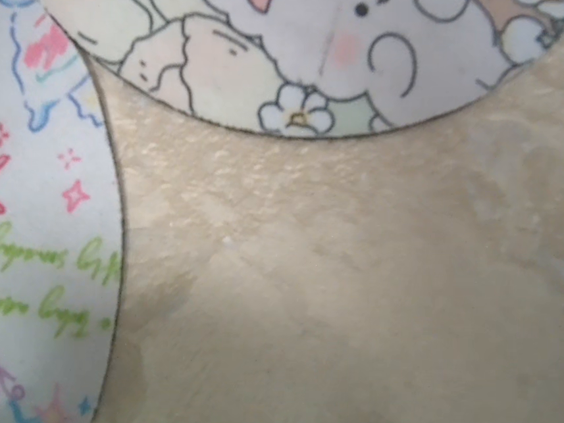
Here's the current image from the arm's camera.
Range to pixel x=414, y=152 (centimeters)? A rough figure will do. 12cm
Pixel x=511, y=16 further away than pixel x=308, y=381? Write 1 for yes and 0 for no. 1
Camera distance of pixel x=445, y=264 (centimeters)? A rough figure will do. 12cm
